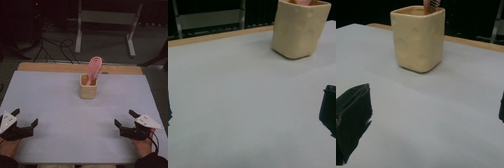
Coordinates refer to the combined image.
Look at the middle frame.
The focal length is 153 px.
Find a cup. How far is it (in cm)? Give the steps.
Position in the image: (299, 29)
Edge pixels: (274, 23), (321, 33)
Size in pixels = sqrt((321 - 274)**2 + (33 - 23)**2) = 48 px
Real size ~ 10.0 cm
Distance = focal length * real size / size in pixels = 153 * 10.0 / 48 = 31.9 cm
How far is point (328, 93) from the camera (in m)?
0.08
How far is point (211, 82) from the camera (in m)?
0.27
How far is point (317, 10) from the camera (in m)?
0.28
